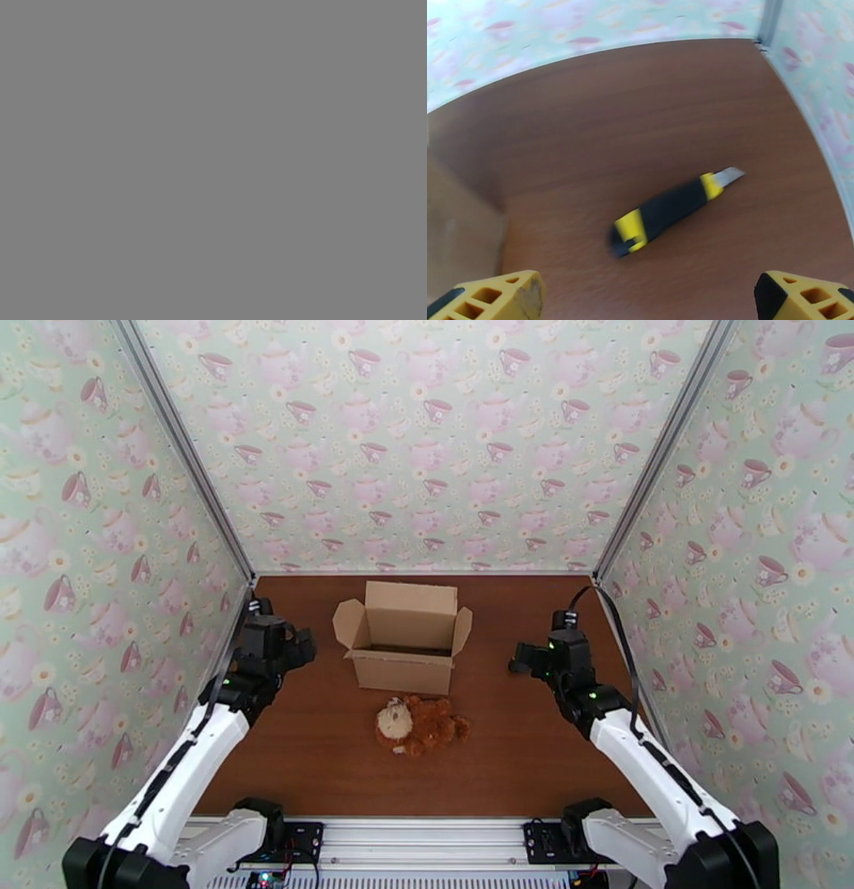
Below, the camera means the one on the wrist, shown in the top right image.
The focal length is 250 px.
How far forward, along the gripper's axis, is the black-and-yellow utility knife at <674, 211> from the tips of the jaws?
roughly 152mm

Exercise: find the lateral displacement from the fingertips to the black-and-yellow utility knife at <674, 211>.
right: 21mm

